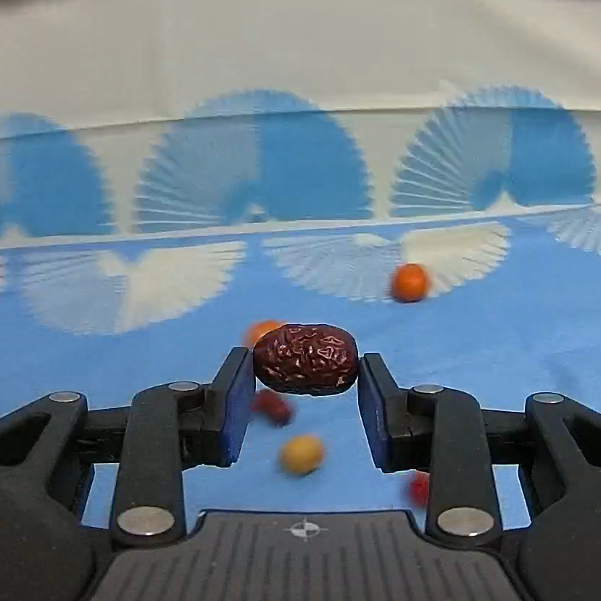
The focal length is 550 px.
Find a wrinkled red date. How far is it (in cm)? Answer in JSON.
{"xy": [305, 358], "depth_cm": 13.5}
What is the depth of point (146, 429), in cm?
8.1
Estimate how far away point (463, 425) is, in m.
0.08
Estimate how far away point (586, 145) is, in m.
0.62
